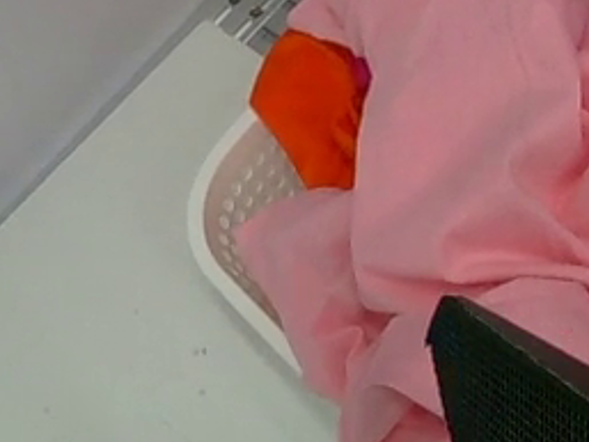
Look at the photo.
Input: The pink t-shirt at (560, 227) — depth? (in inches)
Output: Depth: 12.5 in.
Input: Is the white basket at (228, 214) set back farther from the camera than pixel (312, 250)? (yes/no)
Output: Yes
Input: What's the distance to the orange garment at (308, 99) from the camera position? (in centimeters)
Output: That's 51.5 cm.
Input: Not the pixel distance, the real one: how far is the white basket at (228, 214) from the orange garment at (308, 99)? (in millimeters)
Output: Somewhere around 80 mm.
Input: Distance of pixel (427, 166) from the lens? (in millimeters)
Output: I'd estimate 353 mm.
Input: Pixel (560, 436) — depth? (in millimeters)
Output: Roughly 105 mm.
